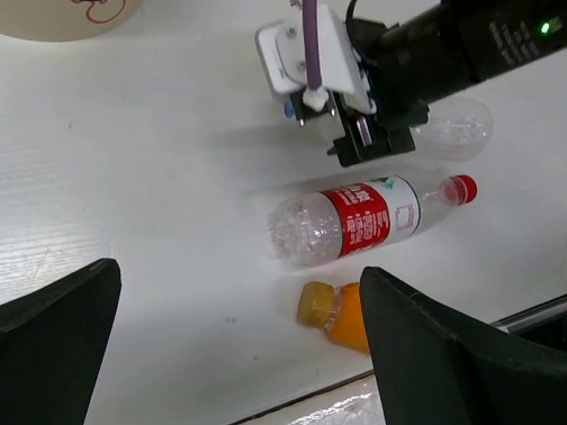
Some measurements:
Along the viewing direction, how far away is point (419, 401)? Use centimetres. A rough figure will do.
around 10 cm
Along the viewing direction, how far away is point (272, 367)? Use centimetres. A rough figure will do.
around 39 cm
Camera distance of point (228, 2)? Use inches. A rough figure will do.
around 17 in
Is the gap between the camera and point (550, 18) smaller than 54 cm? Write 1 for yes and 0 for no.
1
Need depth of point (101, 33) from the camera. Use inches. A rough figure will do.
around 15 in
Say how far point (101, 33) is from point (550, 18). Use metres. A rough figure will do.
around 0.33 m
